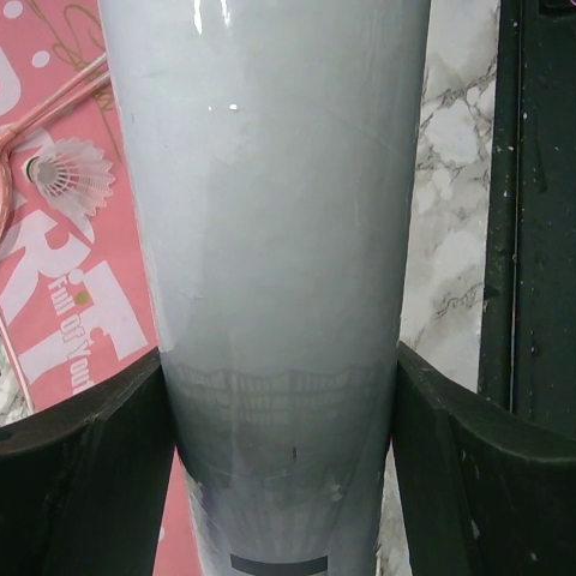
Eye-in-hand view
> Is it the tube or the white shuttlecock that's farther from the camera? Tell me briefly.
The white shuttlecock is the more distant one.
> Would a ruler show the white shuttlecock as wider than 100 mm?
No.
> What distance is there between the tube at (270, 111) and the white shuttlecock at (70, 174)? Tell me briefly.
Approximately 401 mm.
